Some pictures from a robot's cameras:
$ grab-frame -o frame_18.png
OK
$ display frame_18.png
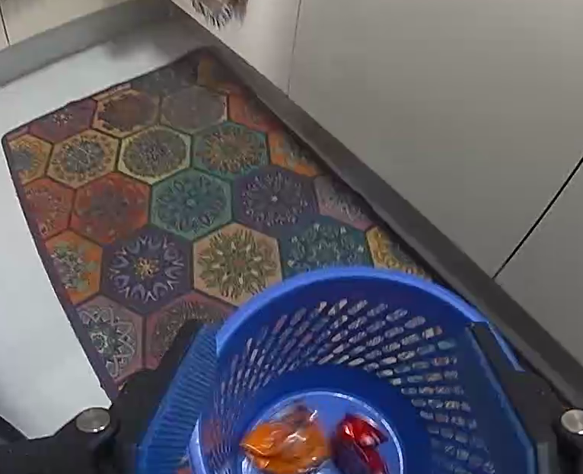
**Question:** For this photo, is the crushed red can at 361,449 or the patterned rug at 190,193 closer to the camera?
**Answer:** The crushed red can.

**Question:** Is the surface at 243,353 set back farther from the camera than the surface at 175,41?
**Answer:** Nope.

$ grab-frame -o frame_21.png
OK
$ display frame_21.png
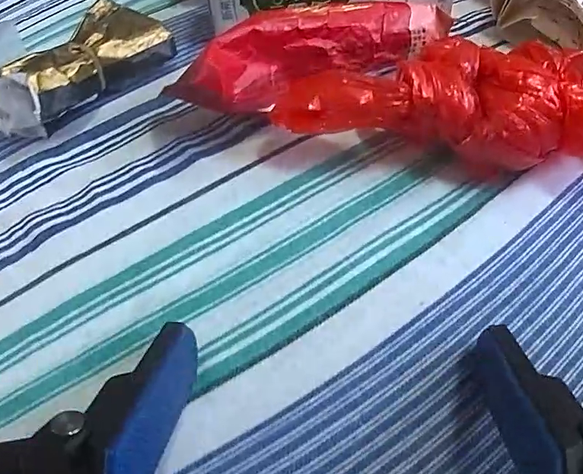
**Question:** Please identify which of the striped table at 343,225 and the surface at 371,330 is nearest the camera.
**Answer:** The surface at 371,330.

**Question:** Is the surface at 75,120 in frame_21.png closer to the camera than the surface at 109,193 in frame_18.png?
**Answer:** Yep.

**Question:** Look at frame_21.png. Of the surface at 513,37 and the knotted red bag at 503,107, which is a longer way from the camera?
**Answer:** The surface at 513,37.

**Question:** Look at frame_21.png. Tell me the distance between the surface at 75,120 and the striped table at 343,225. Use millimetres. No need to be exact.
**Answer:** 130 mm.

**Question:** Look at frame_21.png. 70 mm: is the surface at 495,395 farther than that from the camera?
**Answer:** Yep.

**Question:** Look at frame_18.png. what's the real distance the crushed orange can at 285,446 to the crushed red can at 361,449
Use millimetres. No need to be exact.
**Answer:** 82 mm.

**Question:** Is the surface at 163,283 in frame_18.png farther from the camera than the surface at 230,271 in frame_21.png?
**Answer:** Yep.

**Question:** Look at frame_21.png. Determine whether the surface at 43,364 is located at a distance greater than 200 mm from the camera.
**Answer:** Nope.

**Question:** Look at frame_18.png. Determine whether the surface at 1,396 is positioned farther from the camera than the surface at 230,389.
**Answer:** Yep.

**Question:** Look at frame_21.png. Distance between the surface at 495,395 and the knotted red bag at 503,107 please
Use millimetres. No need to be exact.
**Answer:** 87 mm.

